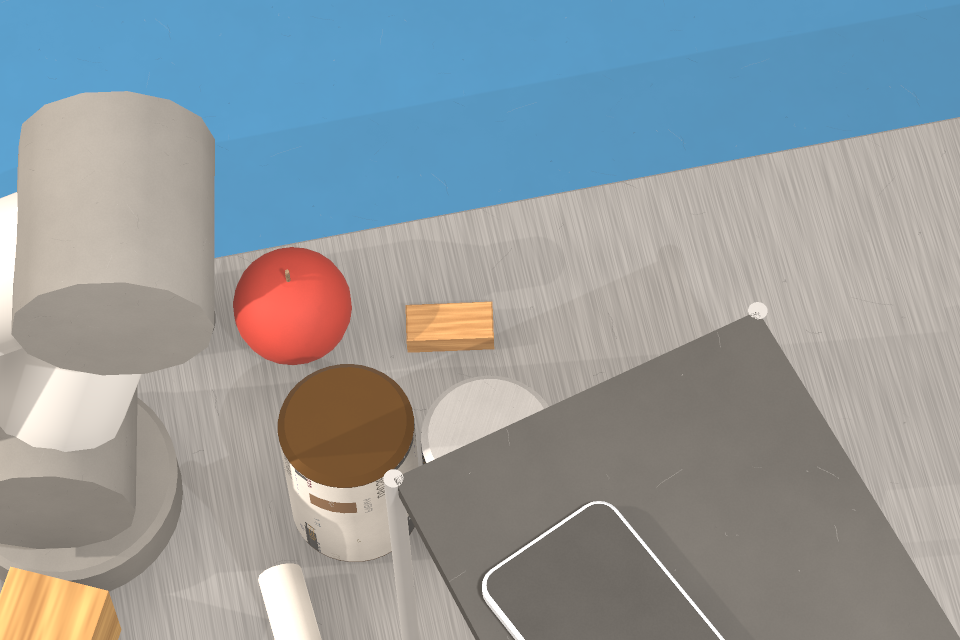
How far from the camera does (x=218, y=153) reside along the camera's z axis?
2.678 m

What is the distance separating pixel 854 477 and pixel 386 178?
134.0 centimetres

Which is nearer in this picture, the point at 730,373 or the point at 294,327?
the point at 730,373

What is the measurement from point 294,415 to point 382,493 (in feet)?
0.209

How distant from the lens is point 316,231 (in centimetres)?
263.8

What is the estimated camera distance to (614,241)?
69.82 inches

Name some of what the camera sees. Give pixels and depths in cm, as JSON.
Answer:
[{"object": "can", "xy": [345, 457], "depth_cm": 158.9}]

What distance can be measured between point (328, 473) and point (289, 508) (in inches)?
4.63

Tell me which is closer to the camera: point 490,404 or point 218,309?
point 490,404

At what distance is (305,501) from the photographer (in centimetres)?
162.3

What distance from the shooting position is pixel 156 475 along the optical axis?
166.9 cm

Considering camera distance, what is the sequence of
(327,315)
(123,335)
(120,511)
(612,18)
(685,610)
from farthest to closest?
(612,18) → (327,315) → (120,511) → (123,335) → (685,610)

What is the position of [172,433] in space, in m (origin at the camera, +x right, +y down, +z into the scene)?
(-0.178, 0.066, 1.720)

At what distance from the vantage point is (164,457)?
1.674 metres

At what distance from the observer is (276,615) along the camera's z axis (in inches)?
64.64

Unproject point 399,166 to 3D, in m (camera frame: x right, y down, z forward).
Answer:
(-0.072, -0.138, 2.668)

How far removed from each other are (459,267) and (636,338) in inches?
4.52

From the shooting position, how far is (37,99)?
270.8cm
